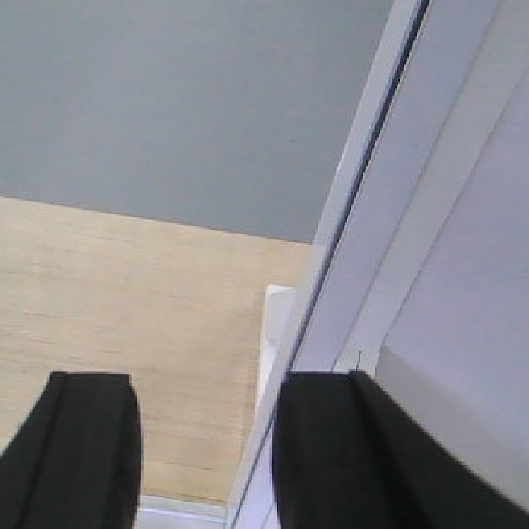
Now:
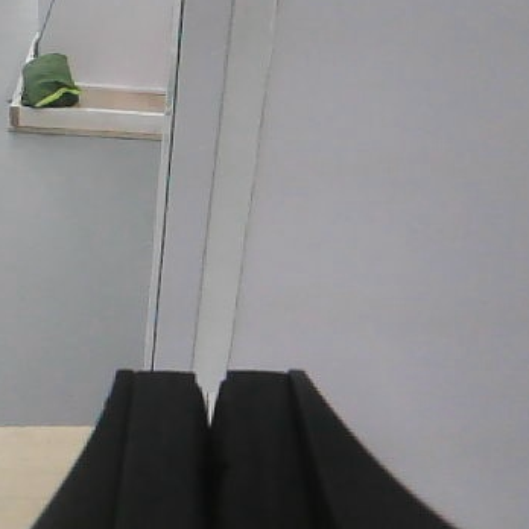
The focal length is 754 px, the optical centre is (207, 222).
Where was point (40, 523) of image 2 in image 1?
on the gripper
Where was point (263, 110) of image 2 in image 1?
[495, 132]
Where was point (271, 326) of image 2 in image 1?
[441, 316]
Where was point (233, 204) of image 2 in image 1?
[430, 214]
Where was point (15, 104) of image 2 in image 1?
out of view
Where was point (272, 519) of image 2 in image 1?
on the gripper
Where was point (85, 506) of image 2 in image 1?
on the gripper
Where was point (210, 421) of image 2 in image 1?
on the gripper
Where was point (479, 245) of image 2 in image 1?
out of view
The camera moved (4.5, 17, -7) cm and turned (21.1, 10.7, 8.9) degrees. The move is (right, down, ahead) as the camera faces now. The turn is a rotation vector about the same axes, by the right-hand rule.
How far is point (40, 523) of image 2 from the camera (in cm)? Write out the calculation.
In image 1: it moves with the camera, so can't triangulate
Depth ≈ 8.0 cm
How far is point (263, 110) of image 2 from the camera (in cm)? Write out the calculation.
In image 1: (495, 132)
Lens distortion: small
Without the rotation = (495, 132) rotated by (-21.1, -10.7, -8.9) degrees = (350, 379)
Disparity in y = 379 − 110 = 269 px
Pixels from centre = 379 − 222 = 157 px
Depth = (focal length × move down − pixels from centre × move ahead) / disparity = (754 × 17 − 157 × (-7)) / 269 = (12818 − (-1099)) / 269 = 13917 / 269 = 51.7 cm
